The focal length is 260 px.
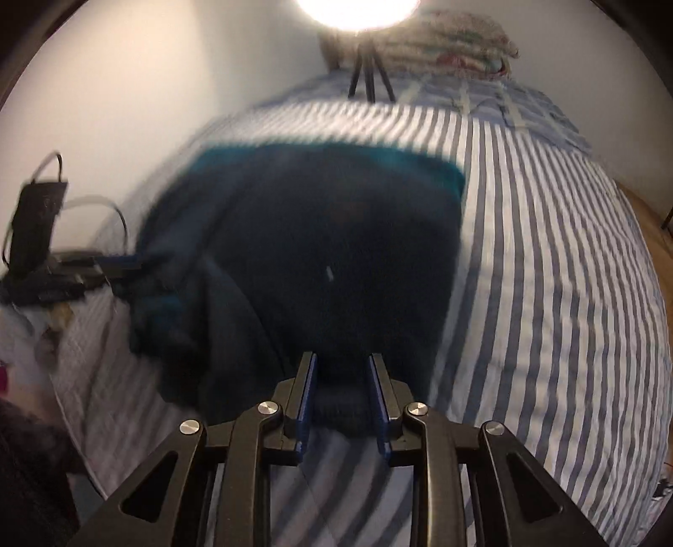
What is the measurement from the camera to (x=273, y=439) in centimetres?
6.5

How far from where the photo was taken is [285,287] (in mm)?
140

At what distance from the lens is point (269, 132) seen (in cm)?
40.5

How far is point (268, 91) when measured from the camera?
24.06 inches

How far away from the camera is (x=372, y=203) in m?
0.143

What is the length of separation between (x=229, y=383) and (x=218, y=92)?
2.291 feet

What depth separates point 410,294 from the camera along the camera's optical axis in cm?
13.7

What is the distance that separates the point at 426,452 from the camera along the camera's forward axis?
0.055m

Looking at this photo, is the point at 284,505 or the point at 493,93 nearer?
the point at 284,505

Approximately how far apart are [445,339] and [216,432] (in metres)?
0.161

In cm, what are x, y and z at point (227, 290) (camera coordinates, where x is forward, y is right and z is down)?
(13.9, -6.4, 0.2)

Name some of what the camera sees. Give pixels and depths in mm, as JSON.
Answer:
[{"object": "garment", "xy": [328, 235], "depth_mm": 142}]

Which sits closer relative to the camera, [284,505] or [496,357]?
[284,505]

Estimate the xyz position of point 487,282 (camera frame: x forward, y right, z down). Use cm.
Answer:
(19.4, 12.6, -0.5)

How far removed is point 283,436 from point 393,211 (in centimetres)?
12.4

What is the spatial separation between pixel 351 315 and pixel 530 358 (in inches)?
5.76

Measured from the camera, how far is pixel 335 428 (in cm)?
15.6

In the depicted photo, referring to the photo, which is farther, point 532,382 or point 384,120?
point 384,120
